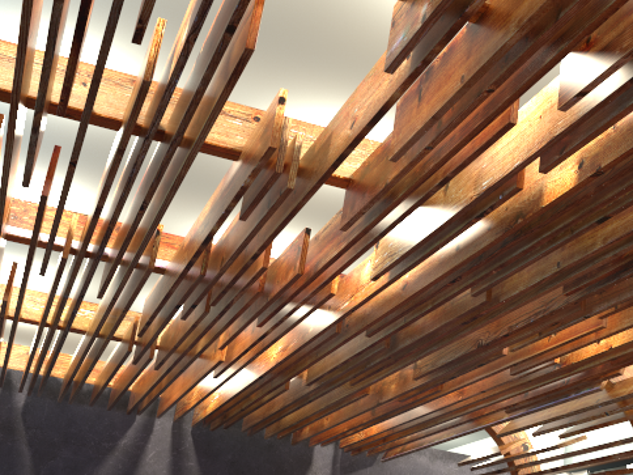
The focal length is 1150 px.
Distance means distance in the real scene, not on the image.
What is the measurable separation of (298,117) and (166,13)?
2.84 ft

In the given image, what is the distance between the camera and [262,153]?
144 inches

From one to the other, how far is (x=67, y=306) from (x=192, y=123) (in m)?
3.52

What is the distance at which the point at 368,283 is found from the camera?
4.96m

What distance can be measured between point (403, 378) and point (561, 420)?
95 centimetres

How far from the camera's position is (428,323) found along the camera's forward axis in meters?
5.36

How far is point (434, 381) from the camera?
6.34m

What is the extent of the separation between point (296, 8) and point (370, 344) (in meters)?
2.16

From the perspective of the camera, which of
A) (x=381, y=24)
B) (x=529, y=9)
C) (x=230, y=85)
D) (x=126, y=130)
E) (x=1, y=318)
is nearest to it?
(x=529, y=9)

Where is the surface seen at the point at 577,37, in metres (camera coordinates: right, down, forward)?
(0.62, -0.48, 2.66)

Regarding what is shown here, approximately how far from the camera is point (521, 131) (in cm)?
345

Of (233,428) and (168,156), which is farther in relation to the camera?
(233,428)

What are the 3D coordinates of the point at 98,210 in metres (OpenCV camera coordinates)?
(-0.80, -0.11, 4.39)

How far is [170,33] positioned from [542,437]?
6.15 m

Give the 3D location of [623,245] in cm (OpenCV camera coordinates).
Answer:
(108, 3, 395)

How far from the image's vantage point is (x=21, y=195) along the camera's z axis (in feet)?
21.0

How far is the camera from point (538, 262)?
447cm

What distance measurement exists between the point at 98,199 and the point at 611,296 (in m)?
2.02

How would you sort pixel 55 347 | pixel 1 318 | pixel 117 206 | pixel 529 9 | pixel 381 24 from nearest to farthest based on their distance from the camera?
1. pixel 529 9
2. pixel 381 24
3. pixel 117 206
4. pixel 1 318
5. pixel 55 347

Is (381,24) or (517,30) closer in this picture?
(517,30)

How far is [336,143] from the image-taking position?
3.64 meters

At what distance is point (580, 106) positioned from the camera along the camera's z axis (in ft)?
10.1

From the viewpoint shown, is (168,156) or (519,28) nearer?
(519,28)
